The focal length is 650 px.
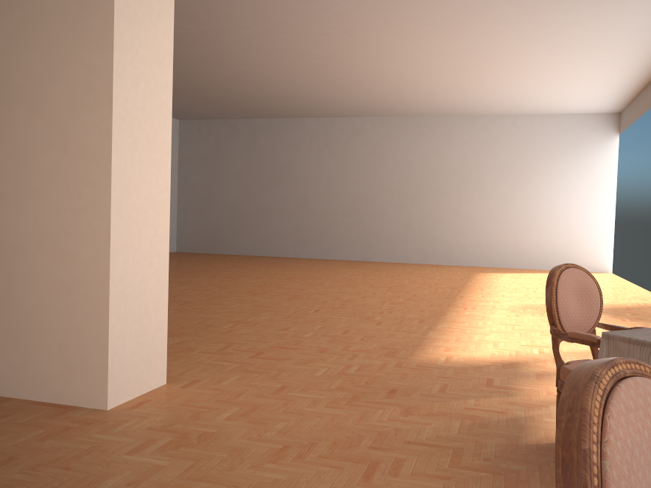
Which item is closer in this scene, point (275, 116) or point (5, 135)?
point (5, 135)

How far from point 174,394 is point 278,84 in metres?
10.9

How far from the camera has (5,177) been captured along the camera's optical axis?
3.84 metres

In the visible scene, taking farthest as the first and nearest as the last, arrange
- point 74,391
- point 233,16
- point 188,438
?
point 233,16 > point 74,391 > point 188,438

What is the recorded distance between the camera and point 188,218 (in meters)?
19.7

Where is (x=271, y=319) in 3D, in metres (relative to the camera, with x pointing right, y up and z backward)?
(-0.60, -0.84, -7.24)

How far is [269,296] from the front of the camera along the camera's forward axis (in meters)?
9.26

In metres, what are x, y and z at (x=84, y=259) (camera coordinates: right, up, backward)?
(-1.38, -0.09, -3.70)

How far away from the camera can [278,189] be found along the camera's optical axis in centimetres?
1889

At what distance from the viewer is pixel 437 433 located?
3.48 metres

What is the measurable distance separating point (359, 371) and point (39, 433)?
2335 millimetres

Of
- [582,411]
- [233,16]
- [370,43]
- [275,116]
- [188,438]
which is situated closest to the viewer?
[582,411]

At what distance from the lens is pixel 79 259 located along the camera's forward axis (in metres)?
3.71

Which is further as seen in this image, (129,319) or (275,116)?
(275,116)

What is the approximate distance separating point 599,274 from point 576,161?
2966 mm

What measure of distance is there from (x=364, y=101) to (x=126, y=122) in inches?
491

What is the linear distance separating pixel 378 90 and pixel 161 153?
35.6ft

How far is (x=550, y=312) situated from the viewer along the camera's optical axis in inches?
132

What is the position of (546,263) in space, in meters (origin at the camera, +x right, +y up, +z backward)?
(5.70, -0.51, -16.92)

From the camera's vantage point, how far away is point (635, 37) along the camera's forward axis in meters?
9.89

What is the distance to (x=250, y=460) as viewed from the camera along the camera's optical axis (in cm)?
301

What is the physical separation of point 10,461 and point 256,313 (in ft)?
15.6

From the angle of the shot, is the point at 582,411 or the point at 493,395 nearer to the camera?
the point at 582,411
